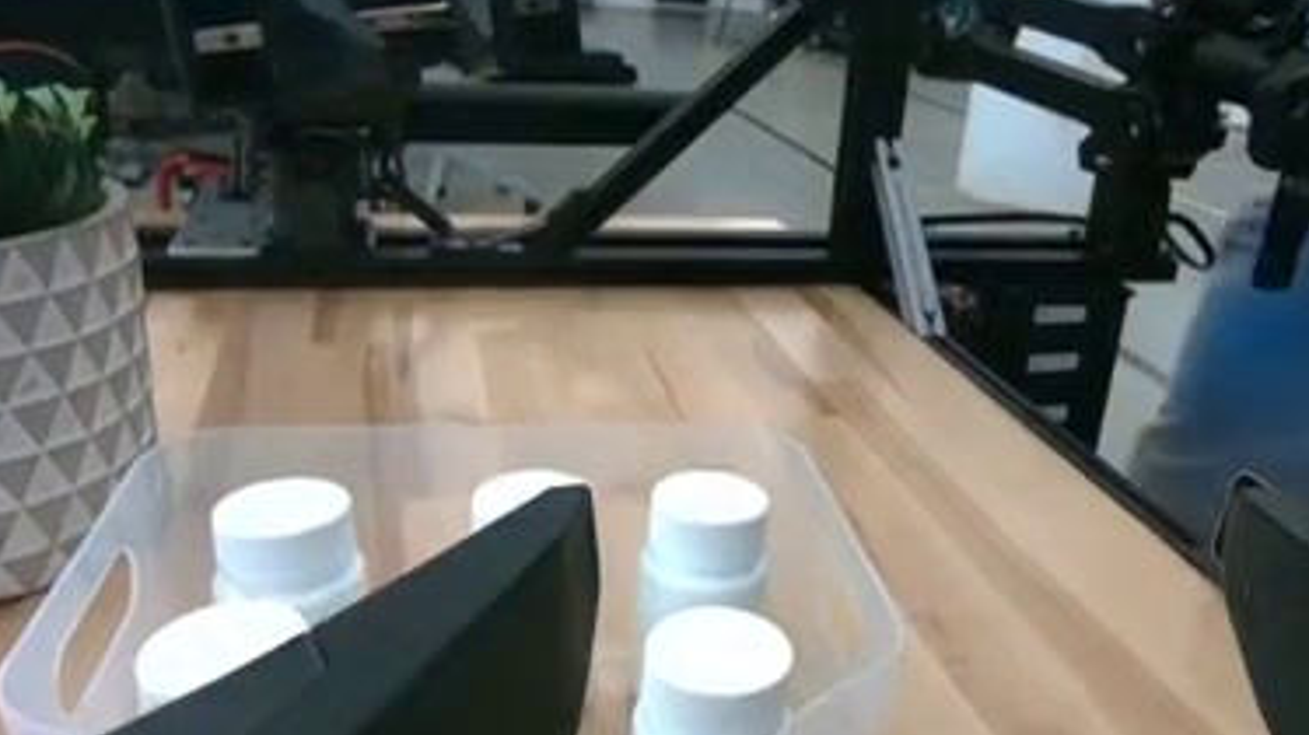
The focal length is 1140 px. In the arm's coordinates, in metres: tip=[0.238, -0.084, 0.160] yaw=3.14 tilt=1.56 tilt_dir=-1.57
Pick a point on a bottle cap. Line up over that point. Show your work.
Bottle cap: pixel (715, 656)
Where the gripper would land: below the image
Gap right in the image ≈ -0.021 m
Gap up in the image ≈ 0.154 m
Image right, in the arm's axes = (cos(yaw), sin(yaw)) = (cos(3.14), sin(3.14)) = (-1.000, 0.002)
Image up, in the arm's axes = (-sin(yaw), cos(yaw)) = (-0.002, -1.000)
Move = gap right × image right + gap up × image up = -0.021 × (-1.000, 0.002) + 0.154 × (-0.002, -1.000) = (0.021, -0.154) m
New position = tip + move = (0.238, -0.084) + (0.021, -0.154) = (0.259, -0.238) m
Length of the move = √(0.021² + (-0.154)²) = 0.155 m
Lined up before the move (within 0.02 m)? 0.155 ≥ 0.02, so no
